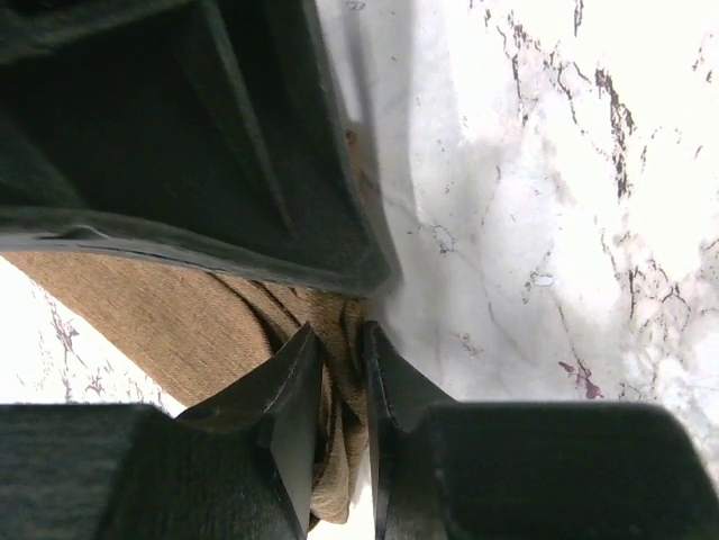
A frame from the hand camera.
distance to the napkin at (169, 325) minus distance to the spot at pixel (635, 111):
9 cm
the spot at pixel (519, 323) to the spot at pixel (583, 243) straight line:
3 cm
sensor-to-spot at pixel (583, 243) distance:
12 cm
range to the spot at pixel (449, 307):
14 cm
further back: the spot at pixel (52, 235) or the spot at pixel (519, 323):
The spot at pixel (519, 323)
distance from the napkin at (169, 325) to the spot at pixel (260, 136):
14 cm
